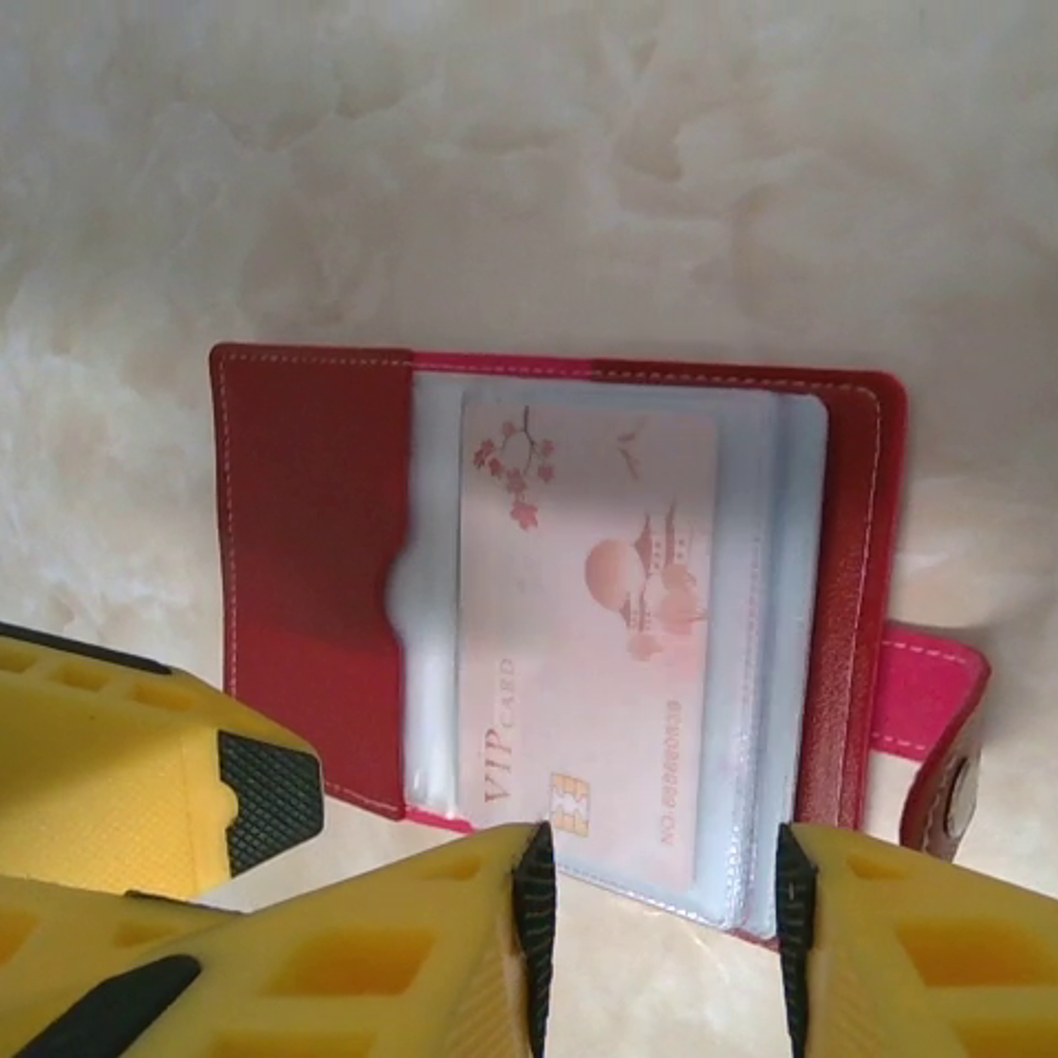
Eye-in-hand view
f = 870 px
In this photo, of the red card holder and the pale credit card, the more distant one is the red card holder.
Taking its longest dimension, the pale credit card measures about 4in.
